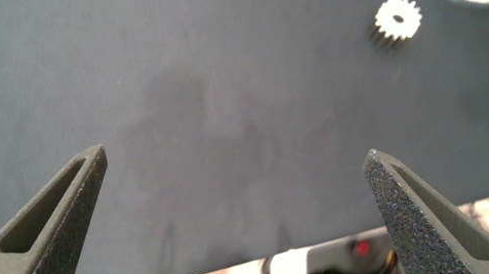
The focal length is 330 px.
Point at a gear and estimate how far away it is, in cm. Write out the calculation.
Location: (398, 17)
Edges: (375, 16), (418, 26)
Apparent span = √((418 - 375)² + (26 - 16)²) = 44 px
Actual span ≈ 4.2 cm
Distance = focal length × actual span / apparent span = 330 × 4.2 / 44 = 31.5 cm
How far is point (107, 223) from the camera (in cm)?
32.5
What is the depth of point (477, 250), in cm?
8.2
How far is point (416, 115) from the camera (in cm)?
33.4
